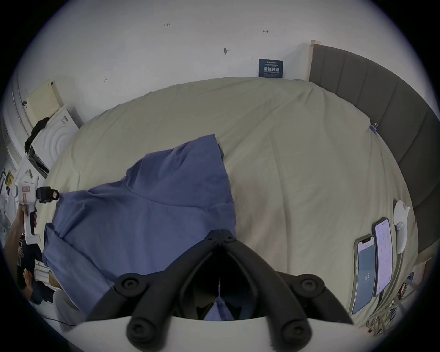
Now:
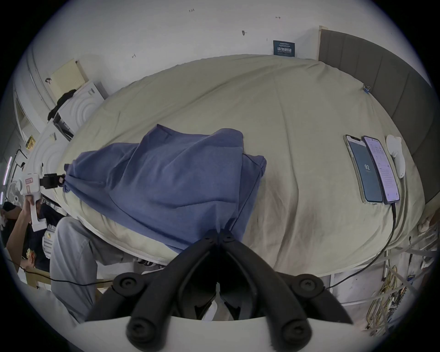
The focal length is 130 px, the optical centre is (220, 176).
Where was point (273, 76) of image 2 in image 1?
[270, 131]
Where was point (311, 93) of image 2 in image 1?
[323, 166]
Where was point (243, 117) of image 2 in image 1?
hidden
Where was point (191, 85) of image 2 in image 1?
[154, 148]
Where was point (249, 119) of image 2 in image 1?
hidden
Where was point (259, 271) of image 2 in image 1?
on the gripper
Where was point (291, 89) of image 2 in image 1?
[298, 161]
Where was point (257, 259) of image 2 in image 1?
on the gripper
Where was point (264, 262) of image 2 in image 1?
on the gripper
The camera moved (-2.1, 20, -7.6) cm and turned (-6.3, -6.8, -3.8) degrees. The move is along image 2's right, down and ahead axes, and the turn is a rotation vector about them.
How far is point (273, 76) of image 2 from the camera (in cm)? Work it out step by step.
In image 1: (270, 131)
Lens distortion: too large to triangulate
Depth by eye ≈ 31.7 cm
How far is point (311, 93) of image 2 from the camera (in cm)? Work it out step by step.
In image 1: (323, 166)
Lens distortion: too large to triangulate
Depth by eye ≈ 25.1 cm
